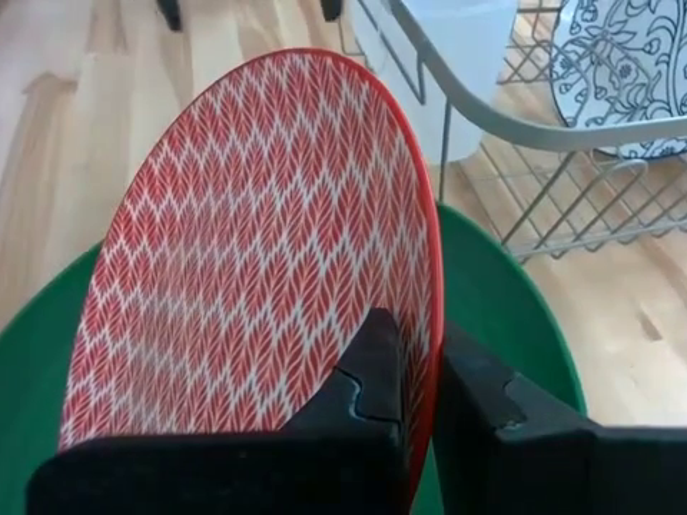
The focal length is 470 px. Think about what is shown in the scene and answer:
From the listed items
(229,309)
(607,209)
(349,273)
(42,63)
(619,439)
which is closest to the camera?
(619,439)

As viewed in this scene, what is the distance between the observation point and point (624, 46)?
0.35 meters

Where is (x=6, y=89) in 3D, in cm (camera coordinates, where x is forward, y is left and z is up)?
(37.3, 25.4, 12.8)

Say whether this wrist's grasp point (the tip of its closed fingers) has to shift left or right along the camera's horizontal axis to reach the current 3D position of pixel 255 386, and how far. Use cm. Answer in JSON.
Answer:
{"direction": "left", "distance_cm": 4.5}

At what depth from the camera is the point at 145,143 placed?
1.130 ft

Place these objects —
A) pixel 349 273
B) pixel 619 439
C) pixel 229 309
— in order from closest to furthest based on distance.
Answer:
pixel 619 439
pixel 349 273
pixel 229 309

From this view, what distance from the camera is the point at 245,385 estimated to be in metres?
0.14

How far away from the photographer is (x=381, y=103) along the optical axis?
11.8 centimetres

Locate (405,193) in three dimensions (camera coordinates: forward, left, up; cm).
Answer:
(10.8, -1.5, 1.5)

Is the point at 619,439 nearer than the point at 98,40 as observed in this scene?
Yes

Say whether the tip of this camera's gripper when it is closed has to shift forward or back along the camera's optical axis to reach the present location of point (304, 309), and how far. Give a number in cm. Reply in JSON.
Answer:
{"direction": "forward", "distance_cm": 2.5}

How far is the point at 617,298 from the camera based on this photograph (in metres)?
0.28

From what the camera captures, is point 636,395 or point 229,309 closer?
point 229,309

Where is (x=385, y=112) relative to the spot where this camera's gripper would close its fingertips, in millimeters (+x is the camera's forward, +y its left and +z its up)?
(9, 9, 54)

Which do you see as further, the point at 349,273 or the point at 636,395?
the point at 636,395

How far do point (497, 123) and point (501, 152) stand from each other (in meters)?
0.22

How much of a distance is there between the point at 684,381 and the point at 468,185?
0.18m

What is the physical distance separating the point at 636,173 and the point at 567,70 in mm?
112

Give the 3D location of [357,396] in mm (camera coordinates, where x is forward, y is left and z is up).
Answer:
(67, -2, -20)

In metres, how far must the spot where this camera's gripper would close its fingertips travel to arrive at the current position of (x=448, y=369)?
0.03

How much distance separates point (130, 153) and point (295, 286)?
253 millimetres

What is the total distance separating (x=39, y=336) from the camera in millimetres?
211

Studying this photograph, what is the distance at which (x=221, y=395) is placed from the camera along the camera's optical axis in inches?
5.75

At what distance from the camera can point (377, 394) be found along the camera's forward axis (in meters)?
0.07

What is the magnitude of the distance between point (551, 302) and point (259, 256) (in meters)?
0.20

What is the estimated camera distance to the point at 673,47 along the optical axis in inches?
12.53

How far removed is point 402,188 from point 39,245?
0.850 feet
